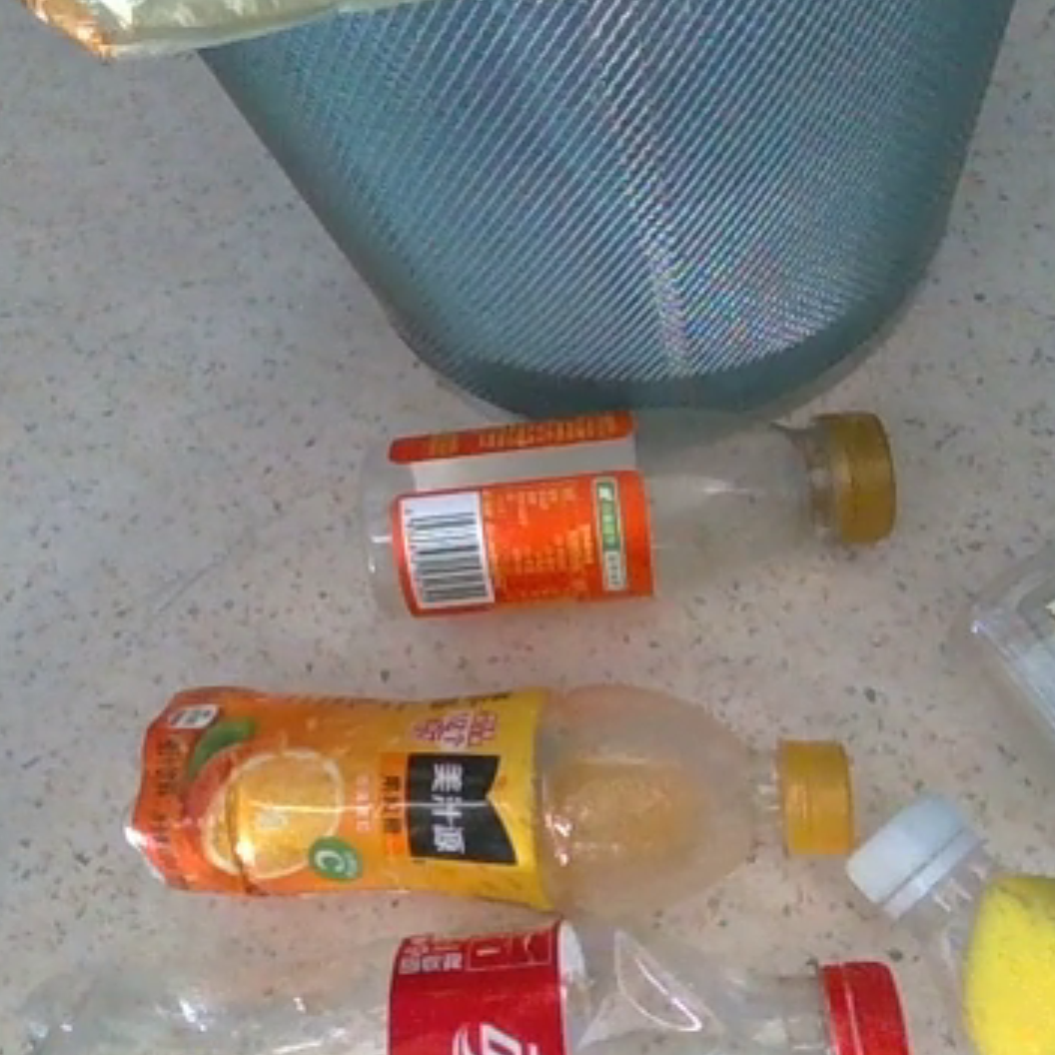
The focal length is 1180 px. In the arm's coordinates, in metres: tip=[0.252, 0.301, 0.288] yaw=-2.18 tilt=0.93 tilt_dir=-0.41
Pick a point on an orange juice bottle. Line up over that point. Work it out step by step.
Orange juice bottle: pixel (603, 795)
Spot straight below the gripper: (697, 1030)
Error right in the picture ≈ -0.016 m
Error up in the picture ≈ 0.057 m
Picture right, in the arm's axes = (cos(yaw), sin(yaw)) = (cos(-2.18), sin(-2.18)) = (-0.572, -0.820)
Picture up, in the arm's axes = (-sin(yaw), cos(yaw)) = (0.820, -0.572)
Move = error right × picture right + error up × picture up = -0.016 × (-0.572, -0.820) + 0.057 × (0.820, -0.572) = (0.056, -0.019) m
Goal = tip + move = (0.252, 0.301) + (0.056, -0.019) = (0.308, 0.282) m
Length of the move = √(0.056² + (-0.019)²) = 0.059 m
Lined up to begin with (within 0.02 m)? 0.059 ≥ 0.02, so no
